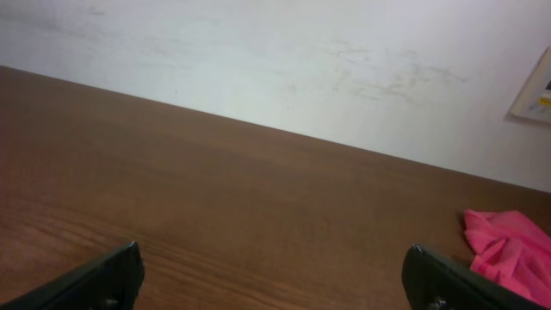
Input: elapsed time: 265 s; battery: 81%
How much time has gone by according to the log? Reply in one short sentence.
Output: The elapsed time is 265 seconds.
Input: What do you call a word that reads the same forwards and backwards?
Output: A palindrome
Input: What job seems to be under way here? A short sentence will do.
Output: It isn't clear, but the open gripper may be about to handle the pink cloth.
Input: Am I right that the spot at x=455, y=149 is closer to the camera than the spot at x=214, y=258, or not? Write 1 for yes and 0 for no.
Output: 0
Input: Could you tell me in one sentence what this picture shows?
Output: A mostly bare brown wooden surface sits in front of a scuffed whitish wall, with a crumpled pink cloth at the right and two dark gripper tips at the bottom.
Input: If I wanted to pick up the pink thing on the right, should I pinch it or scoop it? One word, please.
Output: Pinch
